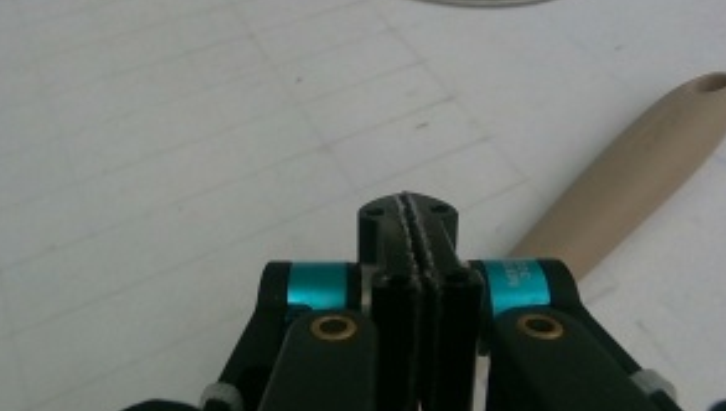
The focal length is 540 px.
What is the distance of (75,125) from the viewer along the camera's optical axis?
16.1 cm

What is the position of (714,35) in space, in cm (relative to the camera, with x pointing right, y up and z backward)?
(13.2, 6.4, -20.7)

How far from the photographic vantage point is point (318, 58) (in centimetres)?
18.5

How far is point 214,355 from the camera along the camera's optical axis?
123 millimetres

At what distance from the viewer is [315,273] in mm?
81

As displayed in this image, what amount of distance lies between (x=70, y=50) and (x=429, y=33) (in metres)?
0.124

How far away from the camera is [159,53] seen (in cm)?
18.1

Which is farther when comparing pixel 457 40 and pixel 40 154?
pixel 457 40

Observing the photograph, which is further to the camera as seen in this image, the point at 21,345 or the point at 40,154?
the point at 40,154

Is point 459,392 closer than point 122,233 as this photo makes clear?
Yes

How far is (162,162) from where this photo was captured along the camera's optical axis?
0.155 meters

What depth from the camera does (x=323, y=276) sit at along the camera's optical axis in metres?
0.080

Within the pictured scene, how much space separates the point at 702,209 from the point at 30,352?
0.182 m

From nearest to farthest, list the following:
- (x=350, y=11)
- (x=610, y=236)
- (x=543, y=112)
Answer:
(x=610, y=236) < (x=543, y=112) < (x=350, y=11)

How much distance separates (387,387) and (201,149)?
4.22 inches

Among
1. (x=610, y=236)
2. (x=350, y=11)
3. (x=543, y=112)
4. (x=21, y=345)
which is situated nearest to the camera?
(x=21, y=345)

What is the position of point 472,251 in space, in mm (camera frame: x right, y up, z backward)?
(29, -12, -144)

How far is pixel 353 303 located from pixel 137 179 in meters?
0.098

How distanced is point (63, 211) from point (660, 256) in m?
0.163

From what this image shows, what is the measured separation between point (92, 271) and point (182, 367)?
0.036 m

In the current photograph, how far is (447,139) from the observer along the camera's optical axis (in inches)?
6.60

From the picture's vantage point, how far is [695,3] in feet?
0.718

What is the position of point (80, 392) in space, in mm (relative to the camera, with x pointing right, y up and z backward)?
(-63, -42, -116)
